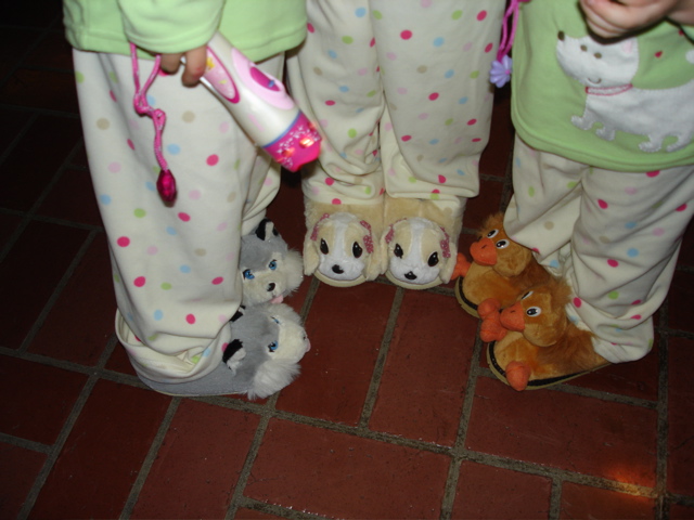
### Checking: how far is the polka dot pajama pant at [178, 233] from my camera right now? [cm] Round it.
85 cm

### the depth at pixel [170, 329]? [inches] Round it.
35 in

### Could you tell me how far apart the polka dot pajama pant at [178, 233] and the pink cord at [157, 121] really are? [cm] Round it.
13 cm

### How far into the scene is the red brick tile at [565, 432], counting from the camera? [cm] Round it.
99 cm

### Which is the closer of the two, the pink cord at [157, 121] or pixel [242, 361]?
The pink cord at [157, 121]

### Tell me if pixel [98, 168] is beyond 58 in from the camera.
No

